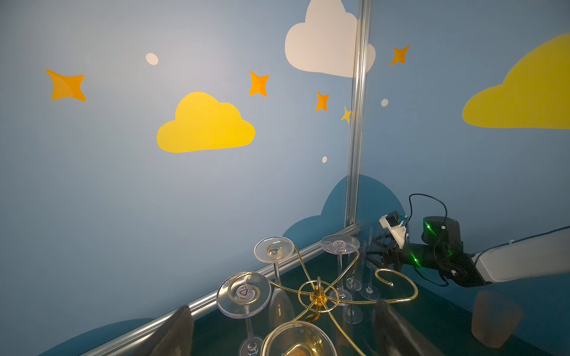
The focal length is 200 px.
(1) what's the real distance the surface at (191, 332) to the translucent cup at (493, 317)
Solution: 71.7 cm
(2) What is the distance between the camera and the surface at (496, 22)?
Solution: 46.7 cm
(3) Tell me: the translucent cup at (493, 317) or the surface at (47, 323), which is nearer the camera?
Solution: the surface at (47, 323)
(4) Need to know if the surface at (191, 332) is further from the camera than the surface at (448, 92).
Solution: no
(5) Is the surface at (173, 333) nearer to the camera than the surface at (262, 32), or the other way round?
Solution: the surface at (173, 333)
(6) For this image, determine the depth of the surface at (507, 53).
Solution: 46.3 cm
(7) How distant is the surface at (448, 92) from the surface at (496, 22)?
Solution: 14.6 cm
